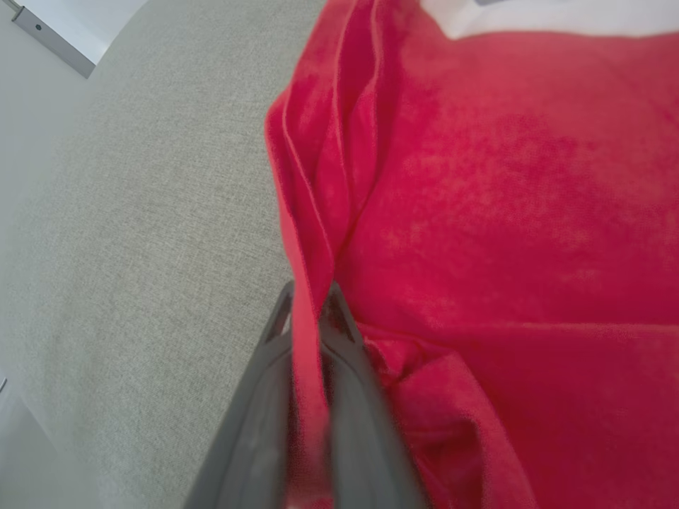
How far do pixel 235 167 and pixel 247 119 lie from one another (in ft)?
0.118

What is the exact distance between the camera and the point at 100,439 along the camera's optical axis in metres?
0.198

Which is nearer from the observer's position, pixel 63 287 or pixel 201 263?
pixel 201 263

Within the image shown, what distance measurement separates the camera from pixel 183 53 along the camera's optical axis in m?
0.311

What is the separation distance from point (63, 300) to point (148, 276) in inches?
4.15

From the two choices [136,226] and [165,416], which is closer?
[165,416]

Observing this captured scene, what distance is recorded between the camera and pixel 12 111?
2.531ft

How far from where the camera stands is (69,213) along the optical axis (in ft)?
0.977

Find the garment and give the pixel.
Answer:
(542, 176)

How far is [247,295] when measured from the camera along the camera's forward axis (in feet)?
0.589

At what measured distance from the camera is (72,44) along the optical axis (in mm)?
868

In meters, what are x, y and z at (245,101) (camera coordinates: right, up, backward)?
(-0.062, 0.102, -0.236)

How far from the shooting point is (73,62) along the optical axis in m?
0.882

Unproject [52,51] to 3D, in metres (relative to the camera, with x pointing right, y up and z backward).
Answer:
(-0.715, 0.508, -0.841)

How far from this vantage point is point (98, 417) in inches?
8.04

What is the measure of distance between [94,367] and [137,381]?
4.8cm

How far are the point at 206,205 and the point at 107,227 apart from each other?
0.110 metres

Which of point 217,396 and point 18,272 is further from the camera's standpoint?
point 18,272
